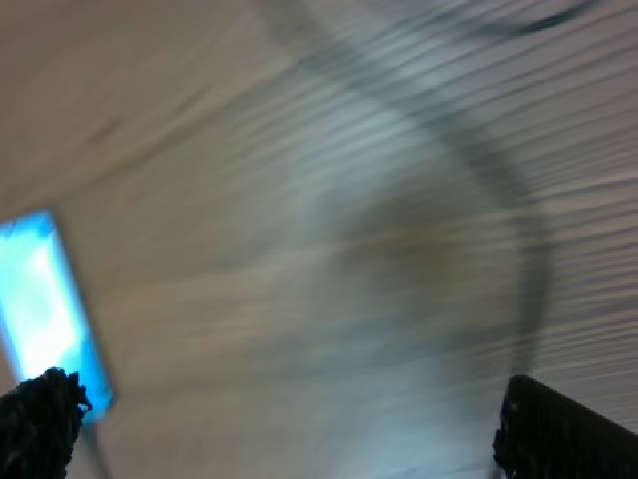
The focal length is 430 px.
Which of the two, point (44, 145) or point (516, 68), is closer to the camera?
point (516, 68)

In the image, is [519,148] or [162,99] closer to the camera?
[519,148]

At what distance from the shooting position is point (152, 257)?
303 millimetres

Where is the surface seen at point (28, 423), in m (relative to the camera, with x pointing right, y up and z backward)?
(-0.052, -0.033, -0.074)

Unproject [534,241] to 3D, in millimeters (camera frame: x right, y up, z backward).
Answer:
(127, -1, -260)

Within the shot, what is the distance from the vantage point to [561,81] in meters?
0.245

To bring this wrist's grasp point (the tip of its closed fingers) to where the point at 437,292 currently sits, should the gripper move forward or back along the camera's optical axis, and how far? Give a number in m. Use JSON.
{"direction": "forward", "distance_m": 0.179}

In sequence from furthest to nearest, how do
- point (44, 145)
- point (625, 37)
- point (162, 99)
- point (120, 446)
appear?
point (120, 446)
point (44, 145)
point (162, 99)
point (625, 37)

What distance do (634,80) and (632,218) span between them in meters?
0.075

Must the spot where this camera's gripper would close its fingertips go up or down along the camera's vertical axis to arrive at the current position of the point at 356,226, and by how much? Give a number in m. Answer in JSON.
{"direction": "up", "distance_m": 0.042}

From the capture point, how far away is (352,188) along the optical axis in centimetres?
27.3

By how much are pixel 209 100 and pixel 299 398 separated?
0.211 m

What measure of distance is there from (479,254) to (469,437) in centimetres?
11.9

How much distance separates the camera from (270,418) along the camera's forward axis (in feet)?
1.003

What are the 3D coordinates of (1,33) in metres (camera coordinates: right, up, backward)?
(-0.232, 0.150, -0.299)

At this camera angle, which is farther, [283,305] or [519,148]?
[283,305]

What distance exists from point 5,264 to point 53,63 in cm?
15.5

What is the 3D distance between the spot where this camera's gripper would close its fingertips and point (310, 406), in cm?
22.0

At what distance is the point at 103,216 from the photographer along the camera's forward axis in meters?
0.305

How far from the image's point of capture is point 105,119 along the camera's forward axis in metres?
0.294

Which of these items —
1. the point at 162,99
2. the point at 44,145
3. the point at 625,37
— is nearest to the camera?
the point at 625,37

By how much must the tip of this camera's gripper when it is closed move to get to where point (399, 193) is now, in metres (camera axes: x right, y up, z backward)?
(0.055, 0.063, -0.174)

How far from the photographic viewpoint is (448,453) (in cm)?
28.7

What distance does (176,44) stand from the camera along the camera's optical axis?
27.9 centimetres

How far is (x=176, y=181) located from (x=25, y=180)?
12.5 cm

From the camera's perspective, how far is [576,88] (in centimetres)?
24.5

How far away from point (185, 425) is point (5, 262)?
185 mm
